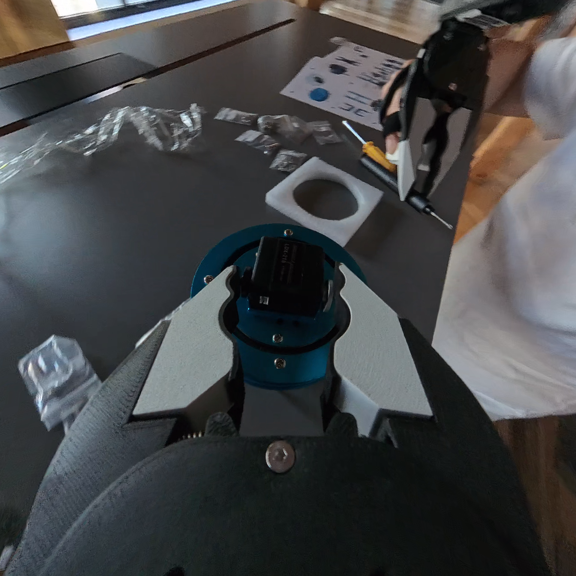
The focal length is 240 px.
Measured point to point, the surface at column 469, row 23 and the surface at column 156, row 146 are thirty-eight centimetres apart.
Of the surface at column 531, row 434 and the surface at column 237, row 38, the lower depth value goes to the surface at column 237, row 38.
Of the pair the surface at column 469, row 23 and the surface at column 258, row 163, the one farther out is the surface at column 258, row 163.
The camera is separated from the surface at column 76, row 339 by twenty centimetres.
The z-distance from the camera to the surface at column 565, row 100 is thirty-two centimetres.
